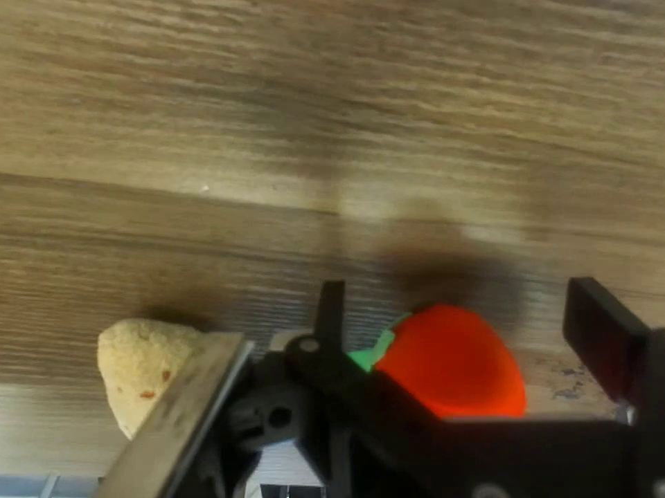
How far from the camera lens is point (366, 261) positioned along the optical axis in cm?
17.3

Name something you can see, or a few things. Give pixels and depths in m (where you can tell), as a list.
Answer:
- red plush toy (455, 367)
- green stem (370, 354)
- beige plush toy (140, 367): 0.163 m

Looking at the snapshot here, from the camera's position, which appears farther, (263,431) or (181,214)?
(181,214)

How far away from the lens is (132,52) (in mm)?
133

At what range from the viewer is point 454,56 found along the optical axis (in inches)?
5.17

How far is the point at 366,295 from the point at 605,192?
8.6cm

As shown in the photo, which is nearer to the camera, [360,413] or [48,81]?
[360,413]

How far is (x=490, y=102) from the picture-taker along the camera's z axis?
0.454ft

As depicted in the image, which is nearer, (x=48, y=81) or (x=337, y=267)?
(x=48, y=81)

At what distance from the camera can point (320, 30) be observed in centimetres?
12.8

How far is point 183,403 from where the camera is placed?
3.91 inches

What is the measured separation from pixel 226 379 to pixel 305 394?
0.017 m

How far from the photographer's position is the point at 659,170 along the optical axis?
0.492ft

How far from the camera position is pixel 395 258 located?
172 millimetres

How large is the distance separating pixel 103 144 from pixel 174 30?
0.040m

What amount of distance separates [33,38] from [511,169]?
132mm

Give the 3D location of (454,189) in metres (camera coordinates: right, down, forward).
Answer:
(0.038, -0.019, 0.155)

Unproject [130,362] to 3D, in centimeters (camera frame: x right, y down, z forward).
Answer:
(-6.2, 3.5, 16.3)
